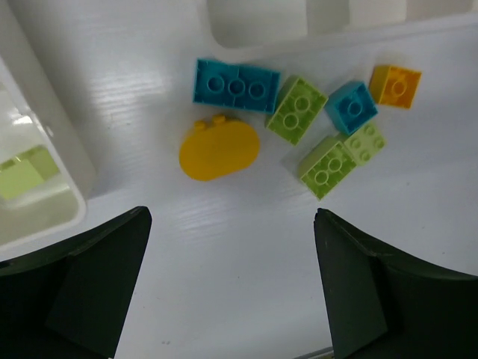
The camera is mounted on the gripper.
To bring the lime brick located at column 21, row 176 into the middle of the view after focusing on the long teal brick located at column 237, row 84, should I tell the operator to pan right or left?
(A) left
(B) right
(A) left
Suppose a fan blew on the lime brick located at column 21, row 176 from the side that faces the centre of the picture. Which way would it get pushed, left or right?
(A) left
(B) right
(A) left
